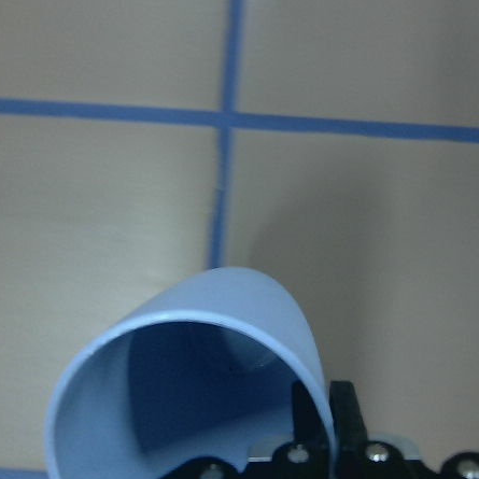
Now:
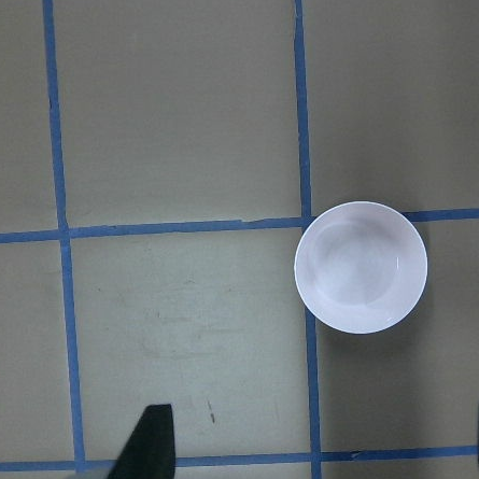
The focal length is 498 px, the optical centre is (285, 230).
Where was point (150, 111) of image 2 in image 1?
out of view
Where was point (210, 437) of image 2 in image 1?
out of view
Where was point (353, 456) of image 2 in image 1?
out of view
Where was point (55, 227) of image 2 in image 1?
out of view
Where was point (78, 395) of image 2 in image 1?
out of view
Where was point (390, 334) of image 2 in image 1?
out of view
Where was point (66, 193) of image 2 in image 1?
out of view
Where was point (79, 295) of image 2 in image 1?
out of view
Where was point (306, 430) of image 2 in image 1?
out of view
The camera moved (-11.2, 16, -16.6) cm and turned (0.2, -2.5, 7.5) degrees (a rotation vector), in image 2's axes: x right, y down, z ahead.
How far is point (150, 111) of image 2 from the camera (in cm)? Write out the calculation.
Match in image 1: out of view, so can't triangulate
Depth ≈ 48.6 cm
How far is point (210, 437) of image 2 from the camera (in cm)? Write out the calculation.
Match in image 1: out of view, so can't triangulate
Depth ≈ 50.5 cm
